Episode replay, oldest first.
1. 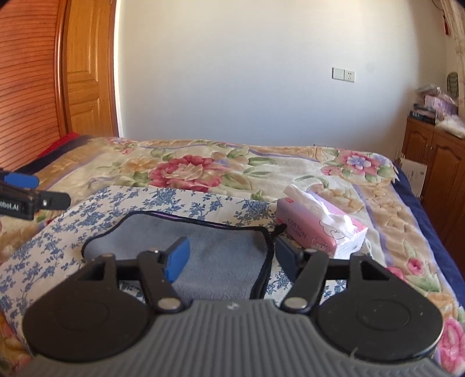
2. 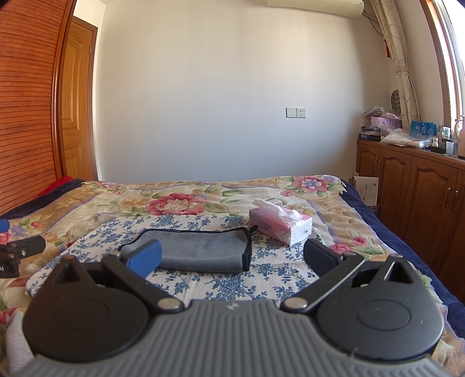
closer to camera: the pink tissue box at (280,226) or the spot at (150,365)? the spot at (150,365)
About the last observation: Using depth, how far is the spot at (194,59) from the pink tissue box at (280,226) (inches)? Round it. Looks like 67 inches.
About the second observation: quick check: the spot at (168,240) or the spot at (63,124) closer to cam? the spot at (168,240)
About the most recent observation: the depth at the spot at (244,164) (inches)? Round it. Estimated at 72 inches.
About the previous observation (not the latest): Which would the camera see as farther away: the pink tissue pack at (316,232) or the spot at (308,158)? That would be the spot at (308,158).
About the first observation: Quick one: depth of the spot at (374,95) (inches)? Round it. Somewhere near 48 inches.
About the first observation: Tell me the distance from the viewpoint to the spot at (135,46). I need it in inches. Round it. It's roughly 57 inches from the lens.
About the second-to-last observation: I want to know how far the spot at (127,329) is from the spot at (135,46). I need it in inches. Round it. Close to 82 inches.
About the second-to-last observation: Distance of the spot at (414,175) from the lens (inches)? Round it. Its depth is about 42 inches.
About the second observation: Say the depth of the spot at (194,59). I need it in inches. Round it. About 63 inches.
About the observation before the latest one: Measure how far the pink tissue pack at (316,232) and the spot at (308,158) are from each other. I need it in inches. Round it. Around 20 inches, point to point.
